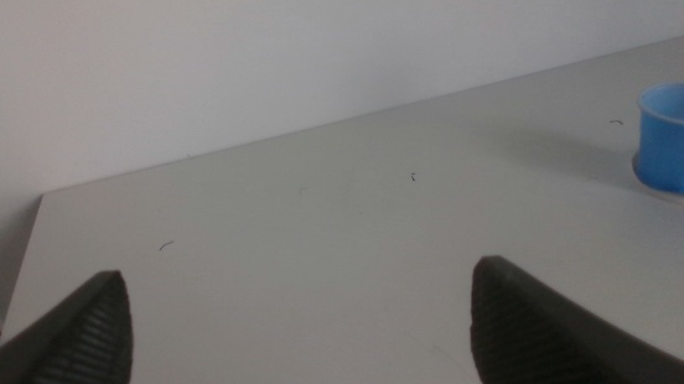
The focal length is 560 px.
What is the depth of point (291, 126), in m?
0.69
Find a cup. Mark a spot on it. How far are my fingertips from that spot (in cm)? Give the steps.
Where the fingertips would meet: pixel (305, 307), depth ~ 11.9 cm
Cup: pixel (664, 135), depth ~ 46.2 cm
Ahead = object depth - fingertip depth = 46.2 - 11.9 = 34.3 cm
Right of the fingertips ~ 30.6 cm
Down from the fingertips ~ -5.2 cm
Straight-line distance = sqrt(ahead**2 + right**2 + down**2) = sqrt(34.3**2 + 30.6**2 + (-5.2)**2) = 46.3 cm
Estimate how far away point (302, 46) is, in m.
0.64
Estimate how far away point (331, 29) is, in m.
0.63
